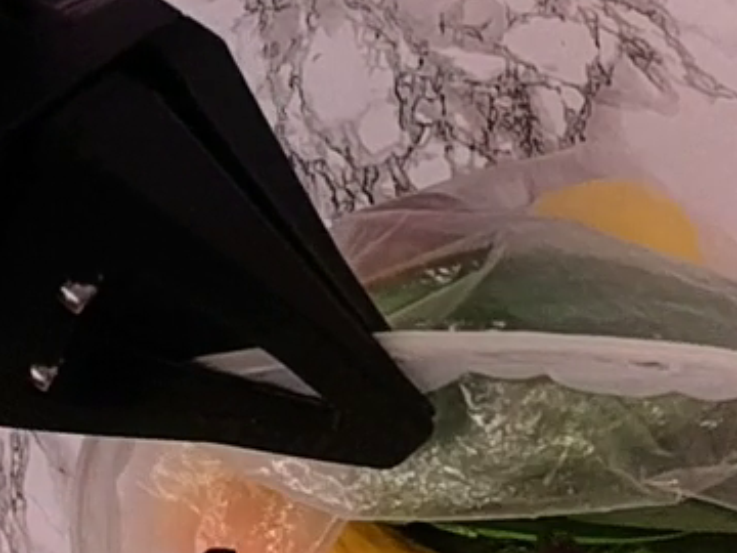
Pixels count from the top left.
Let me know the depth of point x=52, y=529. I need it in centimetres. 33.3 cm
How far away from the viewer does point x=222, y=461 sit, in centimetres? 14.7 cm
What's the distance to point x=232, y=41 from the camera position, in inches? 17.8 in
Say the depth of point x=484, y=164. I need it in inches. 13.2 in
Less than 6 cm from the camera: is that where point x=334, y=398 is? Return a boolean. False
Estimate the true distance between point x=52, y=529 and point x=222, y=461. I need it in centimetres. 24.8 cm
